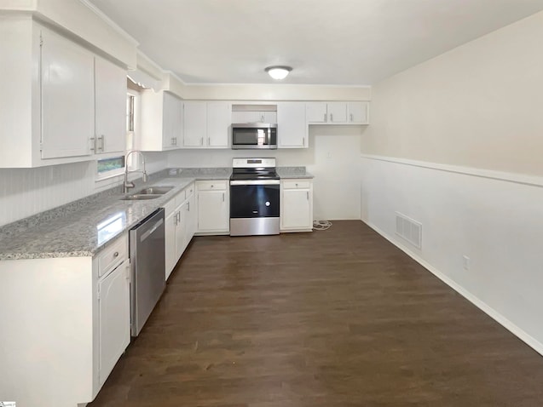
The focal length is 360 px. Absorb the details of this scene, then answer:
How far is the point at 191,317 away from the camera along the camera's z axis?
303 cm

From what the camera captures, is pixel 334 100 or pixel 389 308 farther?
pixel 334 100

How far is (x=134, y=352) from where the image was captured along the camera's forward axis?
2.50m

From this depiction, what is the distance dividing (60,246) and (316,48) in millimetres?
2916

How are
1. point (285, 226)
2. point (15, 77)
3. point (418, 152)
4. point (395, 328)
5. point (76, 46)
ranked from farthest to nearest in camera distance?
point (285, 226)
point (418, 152)
point (395, 328)
point (76, 46)
point (15, 77)

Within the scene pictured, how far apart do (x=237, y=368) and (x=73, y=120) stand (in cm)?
191

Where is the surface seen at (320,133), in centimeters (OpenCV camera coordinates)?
(90, -129, 657)

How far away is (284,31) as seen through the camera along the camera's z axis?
3.09 meters

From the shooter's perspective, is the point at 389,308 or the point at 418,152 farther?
the point at 418,152

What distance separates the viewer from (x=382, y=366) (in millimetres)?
2343

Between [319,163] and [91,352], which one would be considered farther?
[319,163]

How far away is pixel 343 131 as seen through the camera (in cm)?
660

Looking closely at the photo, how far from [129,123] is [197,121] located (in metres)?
1.46

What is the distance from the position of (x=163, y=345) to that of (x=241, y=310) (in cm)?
77

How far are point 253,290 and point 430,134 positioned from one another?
2.64 meters

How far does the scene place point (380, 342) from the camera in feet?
8.64

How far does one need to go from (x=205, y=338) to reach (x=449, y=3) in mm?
2962

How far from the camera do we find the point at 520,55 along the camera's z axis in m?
2.76

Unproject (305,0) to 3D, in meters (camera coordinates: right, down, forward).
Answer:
(0.23, -1.38, 2.43)

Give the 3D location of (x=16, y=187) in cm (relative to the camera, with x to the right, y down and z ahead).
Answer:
(-156, -10, 220)

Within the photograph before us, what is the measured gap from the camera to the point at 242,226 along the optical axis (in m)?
5.61

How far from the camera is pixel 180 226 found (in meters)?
4.28

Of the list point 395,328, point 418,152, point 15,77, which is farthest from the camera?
point 418,152
